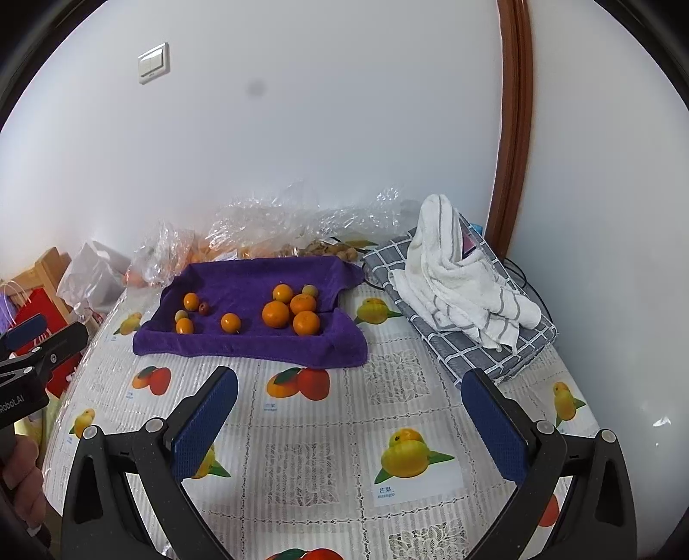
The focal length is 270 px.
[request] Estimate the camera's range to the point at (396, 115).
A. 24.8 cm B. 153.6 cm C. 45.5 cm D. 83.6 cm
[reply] C
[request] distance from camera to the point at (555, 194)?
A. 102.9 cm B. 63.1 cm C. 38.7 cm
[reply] C
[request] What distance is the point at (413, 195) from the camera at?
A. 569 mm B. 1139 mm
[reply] A
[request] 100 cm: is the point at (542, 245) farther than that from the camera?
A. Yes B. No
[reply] B
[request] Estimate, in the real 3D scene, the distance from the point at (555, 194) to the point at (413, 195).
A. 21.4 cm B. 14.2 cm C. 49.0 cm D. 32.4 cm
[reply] D
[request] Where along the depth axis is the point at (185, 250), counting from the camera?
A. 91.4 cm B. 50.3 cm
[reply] B
